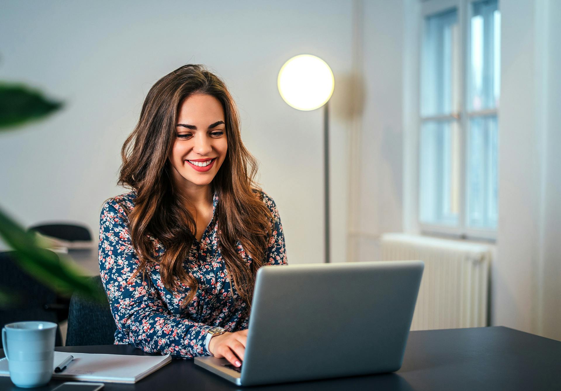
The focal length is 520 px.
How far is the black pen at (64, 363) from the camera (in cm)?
103.0
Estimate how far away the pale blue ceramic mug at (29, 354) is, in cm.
92.7
